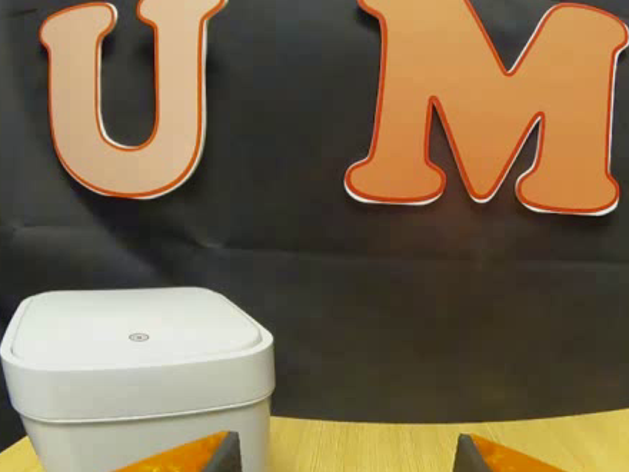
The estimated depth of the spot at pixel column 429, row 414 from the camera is sixty-six centimetres.
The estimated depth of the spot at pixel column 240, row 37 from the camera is fifty-three centimetres.
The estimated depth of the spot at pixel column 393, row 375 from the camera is sixty-four centimetres.
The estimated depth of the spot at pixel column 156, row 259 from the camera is sixty-two centimetres.
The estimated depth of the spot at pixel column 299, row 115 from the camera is fifty-five centimetres.
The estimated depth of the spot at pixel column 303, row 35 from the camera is fifty-two centimetres.
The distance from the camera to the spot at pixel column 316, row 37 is fifty-two centimetres.
